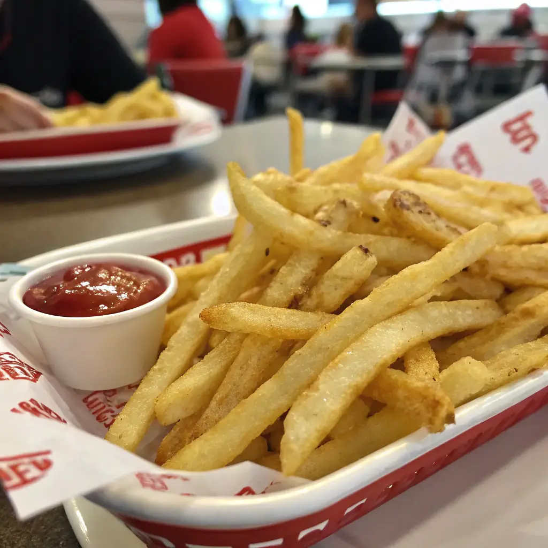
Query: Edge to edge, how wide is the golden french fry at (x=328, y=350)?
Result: 0.009 m
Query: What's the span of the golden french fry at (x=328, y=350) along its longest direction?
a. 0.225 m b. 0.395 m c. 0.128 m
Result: c
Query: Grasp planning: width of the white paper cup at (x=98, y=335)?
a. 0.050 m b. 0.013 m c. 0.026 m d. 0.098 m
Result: a
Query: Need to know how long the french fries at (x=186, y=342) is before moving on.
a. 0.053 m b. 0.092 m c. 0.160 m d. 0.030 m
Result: b
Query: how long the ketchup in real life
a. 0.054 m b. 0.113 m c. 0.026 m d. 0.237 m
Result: a
